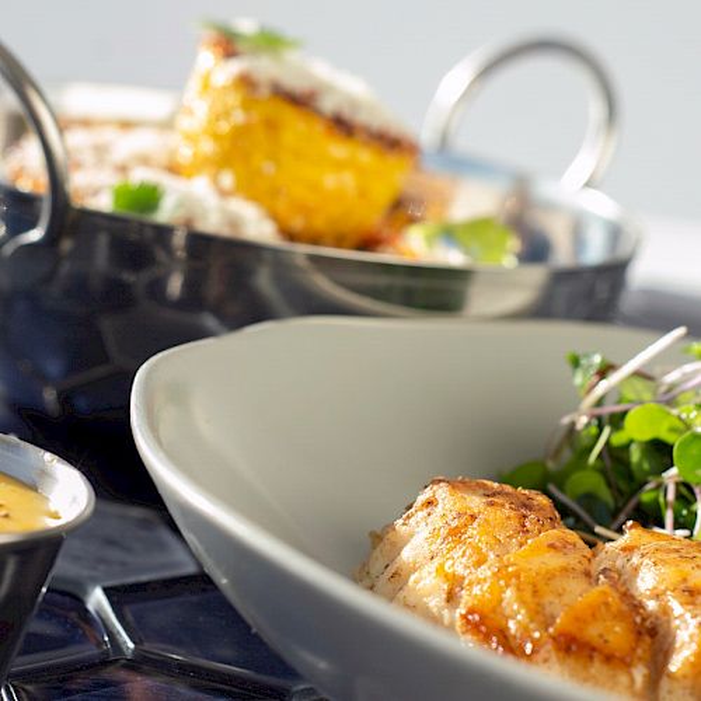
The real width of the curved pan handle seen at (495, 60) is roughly 2.2 inches.
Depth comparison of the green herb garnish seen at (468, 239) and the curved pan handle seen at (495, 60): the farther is the curved pan handle.
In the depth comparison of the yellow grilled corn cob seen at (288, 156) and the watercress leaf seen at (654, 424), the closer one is the watercress leaf.
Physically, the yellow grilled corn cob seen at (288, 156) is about 2.4 inches in length.
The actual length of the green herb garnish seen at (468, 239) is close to 1.2 inches.
